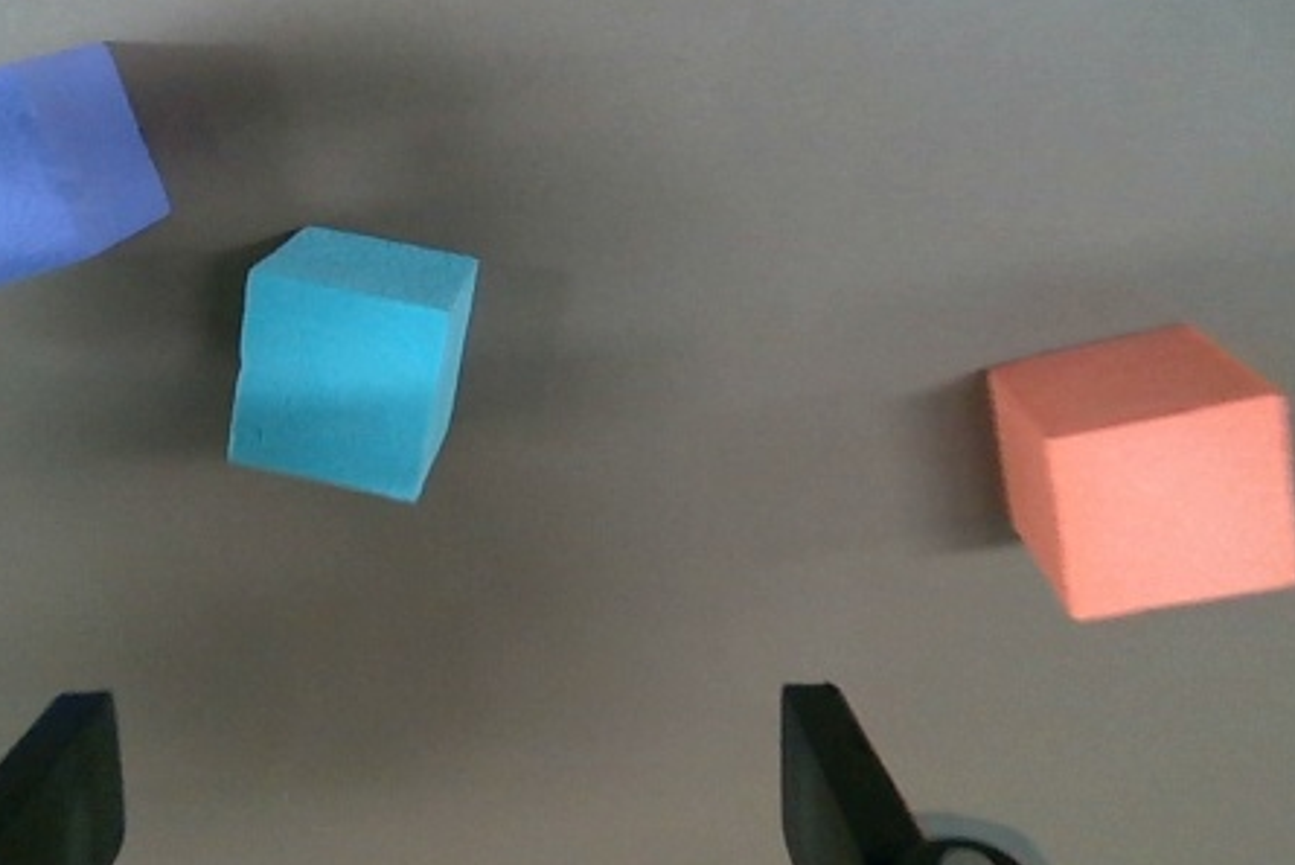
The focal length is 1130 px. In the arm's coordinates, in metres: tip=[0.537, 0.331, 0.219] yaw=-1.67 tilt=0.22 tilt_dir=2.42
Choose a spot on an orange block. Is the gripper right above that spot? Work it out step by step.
Orange block: at (1142, 470)
Going straight down, the gripper lands at: (572, 286)
Gap right in the image ≈ 0.162 m
Gap up in the image ≈ -0.033 m
Image right, in the arm's axes = (cos(yaw), sin(yaw)) = (cos(-1.67), sin(-1.67)) = (-0.099, -0.995)
Image up, in the arm's axes = (-sin(yaw), cos(yaw)) = (0.995, -0.099)
Move = gap right × image right + gap up × image up = 0.162 × (-0.099, -0.995) + (-0.033) × (0.995, -0.099) = (-0.049, -0.158) m
New position = tip + move = (0.537, 0.331) + (-0.049, -0.158) = (0.488, 0.173) m
Length of the move = √((-0.049)² + (-0.158)²) = 0.165 m
Lined up (within 0.02 m)? 0.165 ≥ 0.02, so no
